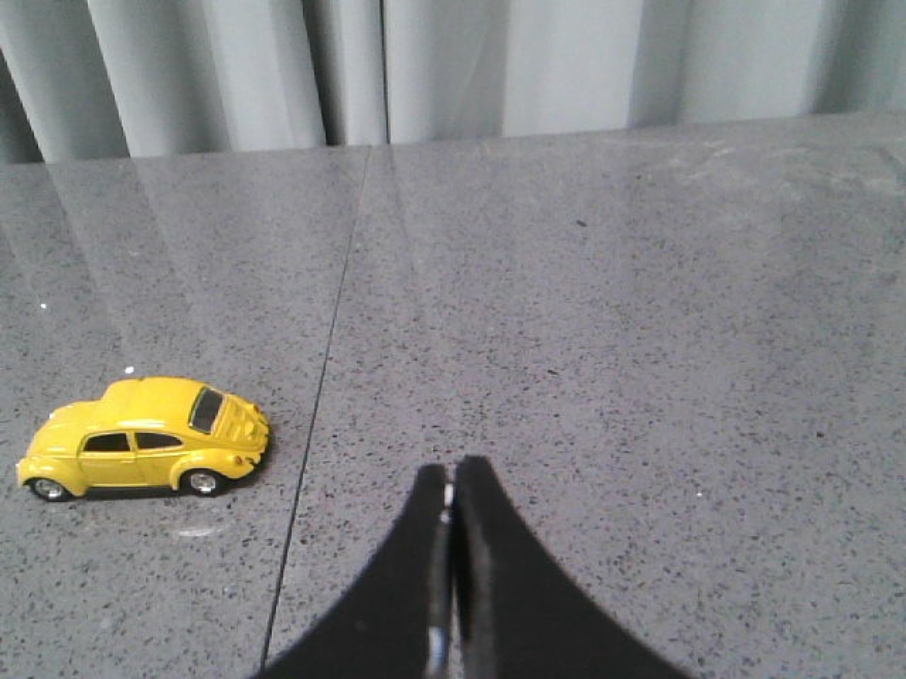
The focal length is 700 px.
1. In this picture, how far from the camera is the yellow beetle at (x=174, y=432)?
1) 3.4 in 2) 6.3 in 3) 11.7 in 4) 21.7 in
3
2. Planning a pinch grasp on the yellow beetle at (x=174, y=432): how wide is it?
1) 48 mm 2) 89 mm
1
